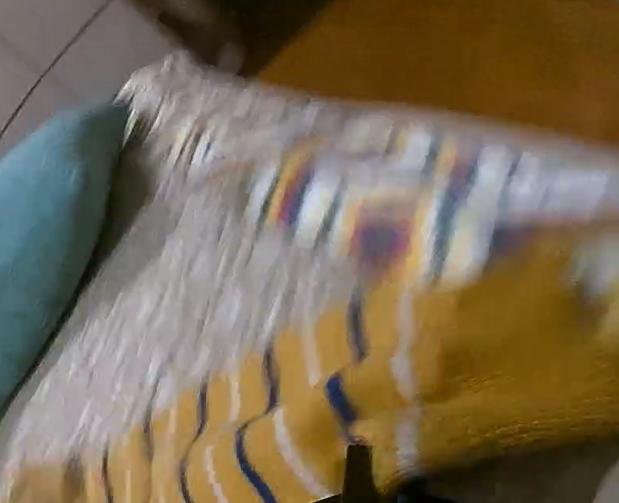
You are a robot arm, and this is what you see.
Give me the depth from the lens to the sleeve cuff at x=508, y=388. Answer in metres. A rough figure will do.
0.12
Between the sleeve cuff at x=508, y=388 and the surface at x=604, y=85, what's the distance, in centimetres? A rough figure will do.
123
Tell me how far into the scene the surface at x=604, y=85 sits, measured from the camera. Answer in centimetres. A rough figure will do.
102
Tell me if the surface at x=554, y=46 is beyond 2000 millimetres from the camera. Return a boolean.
false
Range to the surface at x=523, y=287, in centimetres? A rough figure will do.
14
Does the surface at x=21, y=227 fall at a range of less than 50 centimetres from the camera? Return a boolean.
true
